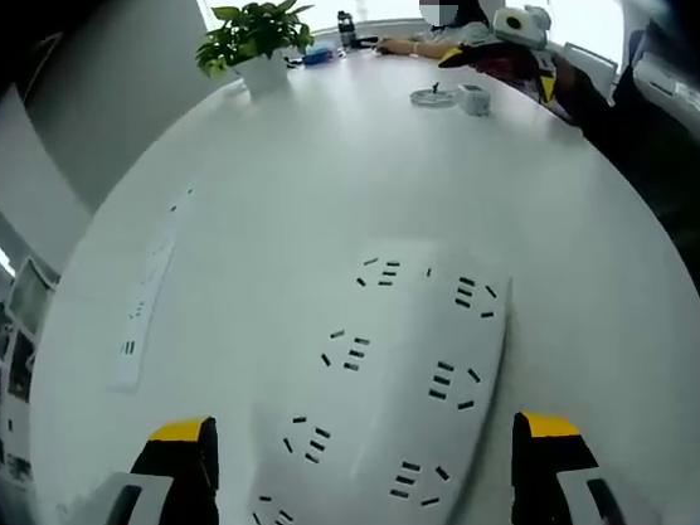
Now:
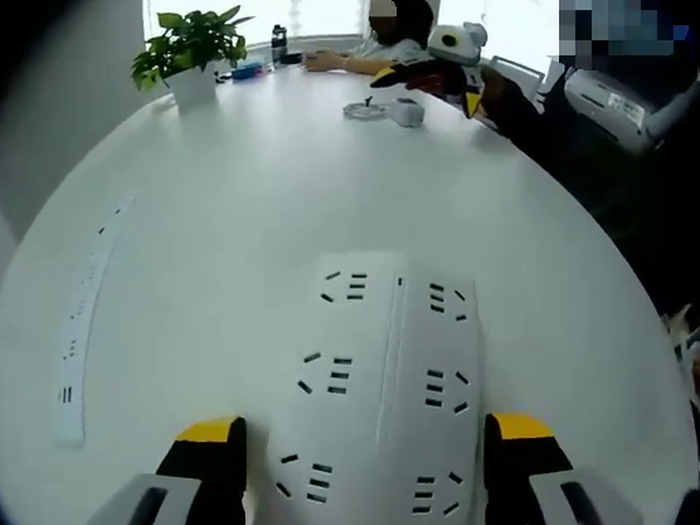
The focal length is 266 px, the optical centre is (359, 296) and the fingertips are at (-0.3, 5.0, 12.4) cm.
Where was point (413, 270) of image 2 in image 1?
[444, 261]
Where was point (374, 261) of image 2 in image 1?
[409, 250]
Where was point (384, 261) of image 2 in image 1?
[419, 251]
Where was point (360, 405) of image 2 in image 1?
[367, 384]
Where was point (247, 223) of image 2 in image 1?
[306, 207]
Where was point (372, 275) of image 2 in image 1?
[404, 264]
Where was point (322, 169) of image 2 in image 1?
[384, 156]
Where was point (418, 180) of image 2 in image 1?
[476, 171]
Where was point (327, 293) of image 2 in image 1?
[362, 278]
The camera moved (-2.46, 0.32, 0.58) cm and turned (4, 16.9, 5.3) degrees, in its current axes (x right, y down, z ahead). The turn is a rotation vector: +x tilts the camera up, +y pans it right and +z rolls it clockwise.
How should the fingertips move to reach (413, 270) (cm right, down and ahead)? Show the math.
Same point in image 1: (444, 261)
Lens distortion: small
With the camera's turn undone = (444, 261) rotated by (-4, -16.9, -5.3) degrees = (360, 277)
Disparity in x = 360 - 413 = -53 px
Pixels from centre = 360 - 359 = 1 px
Depth = (focal length * move right - pixels from centre * move ahead) / disparity = (266 * (-2.46) - 1 * 0.58) / (-53) = (-654.36 - 0.58) / (-53) = -654.94 / (-53) = 12.4 cm
Right of the camera = (x - centre x) * depth / focal length = (413 - 359) * 12.4 / 266 = 2.5 cm
Down from the camera = (y - centre y) * depth / focal length = (270 - 296) * 12.4 / 266 = -1.2 cm
Offset = (right, down, depth) - fingertips = (2.5, -1.2, 12.4) - (-0.3, 5.0, 12.4) = (2.8, -6.2, 0.0) cm
Is that point where the fingertips would close? no
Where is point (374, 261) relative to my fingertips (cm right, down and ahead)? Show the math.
Same point in image 1: (409, 250)
Lens distortion: small
With the camera's turn undone = (409, 250) rotated by (-4, -16.9, -5.3) degrees = (326, 269)
Disparity in x = 326 - 374 = -48 px
Pixels from centre = 326 - 359 = -33 px
Depth = (focal length * move right - pixels from centre * move ahead) / disparity = (266 * (-2.46) - (-33) * 0.58) / (-48) = (-654.36 - (-19.14)) / (-48) = -635.22 / (-48) = 13.2 cm
Right of the camera = (x - centre x) * depth / focal length = (374 - 359) * 13.2 / 266 = 0.7 cm
Down from the camera = (y - centre y) * depth / focal length = (261 - 296) * 13.2 / 266 = -1.7 cm
Offset = (right, down, depth) - fingertips = (0.7, -1.7, 13.2) - (-0.3, 5.0, 12.4) = (1.0, -6.7, 0.8) cm
Is that point where the fingertips would close? no
